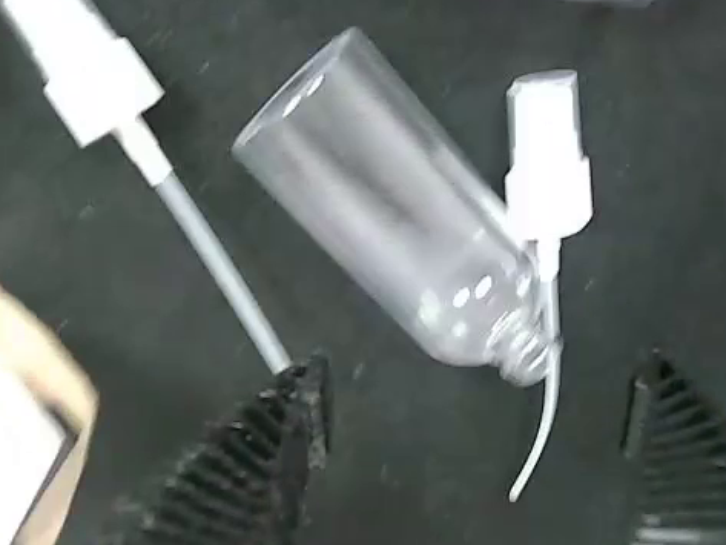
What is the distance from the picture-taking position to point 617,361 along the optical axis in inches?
9.39

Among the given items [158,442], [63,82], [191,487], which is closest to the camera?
[191,487]

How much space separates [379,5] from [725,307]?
5.97 inches

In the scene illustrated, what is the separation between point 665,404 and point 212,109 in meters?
0.143

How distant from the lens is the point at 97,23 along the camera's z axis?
18.1 cm

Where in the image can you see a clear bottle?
[405,247]

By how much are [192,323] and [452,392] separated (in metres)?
0.091

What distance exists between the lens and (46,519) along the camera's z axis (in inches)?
10.05

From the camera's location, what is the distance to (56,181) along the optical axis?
0.205 m

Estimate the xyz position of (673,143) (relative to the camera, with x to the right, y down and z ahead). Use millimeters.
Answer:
(95, -39, 210)

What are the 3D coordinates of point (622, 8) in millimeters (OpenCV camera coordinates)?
(72, -74, 194)

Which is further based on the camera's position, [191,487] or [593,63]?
[593,63]

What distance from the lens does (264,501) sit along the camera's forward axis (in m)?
0.099

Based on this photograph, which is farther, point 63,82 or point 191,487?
point 63,82

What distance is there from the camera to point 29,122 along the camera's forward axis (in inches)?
7.79

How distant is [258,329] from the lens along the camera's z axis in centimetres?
22.6

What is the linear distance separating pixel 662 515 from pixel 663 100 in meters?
0.152

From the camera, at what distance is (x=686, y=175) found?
214mm
